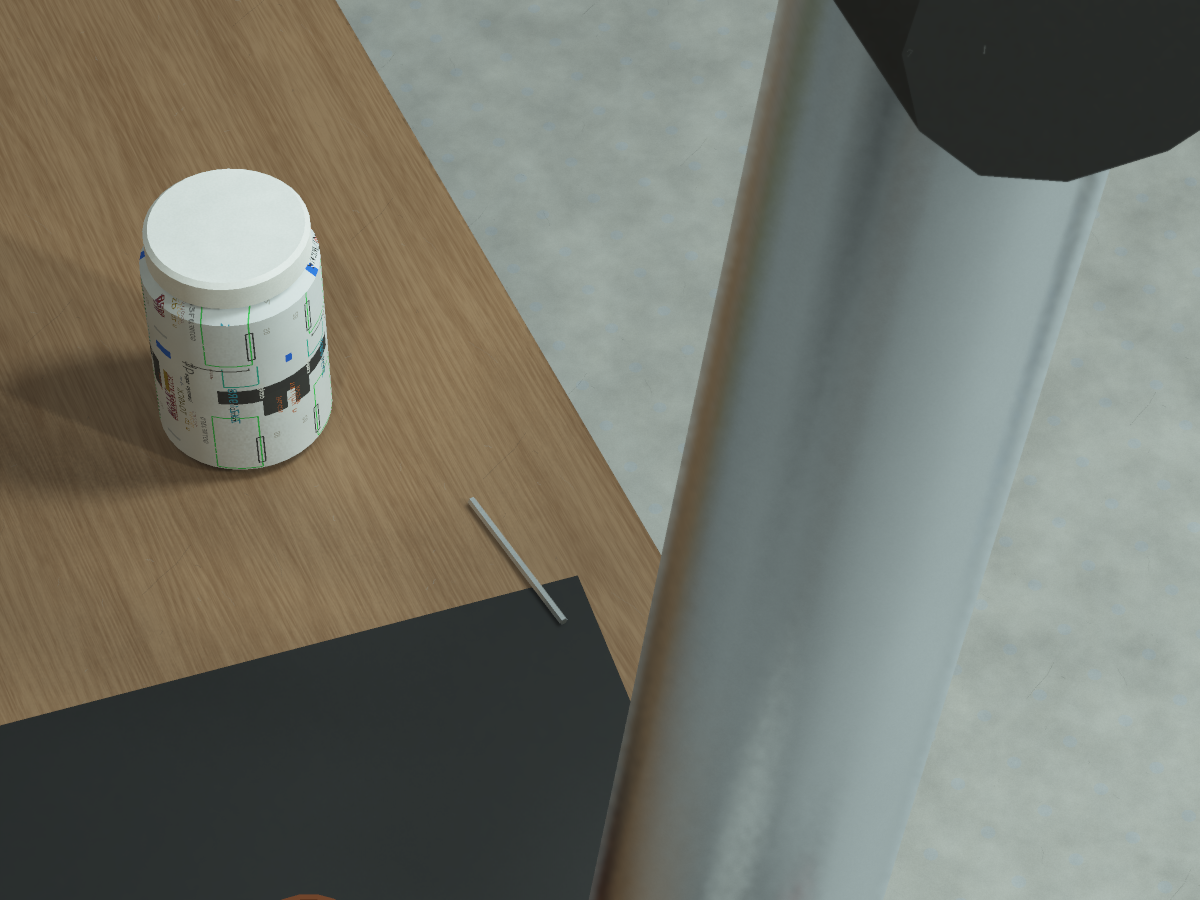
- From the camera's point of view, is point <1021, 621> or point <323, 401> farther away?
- It would be point <1021, 621>.
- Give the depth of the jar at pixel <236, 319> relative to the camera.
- Roughly 4.7 feet.
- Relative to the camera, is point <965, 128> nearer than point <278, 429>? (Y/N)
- Y
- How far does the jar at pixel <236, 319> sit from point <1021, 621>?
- Estimated: 3.5 feet.
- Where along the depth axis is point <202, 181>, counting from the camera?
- Somewhere near 4.8 feet.
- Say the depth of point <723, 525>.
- Roughly 2.8 feet from the viewpoint.
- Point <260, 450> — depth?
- That's 4.9 feet.
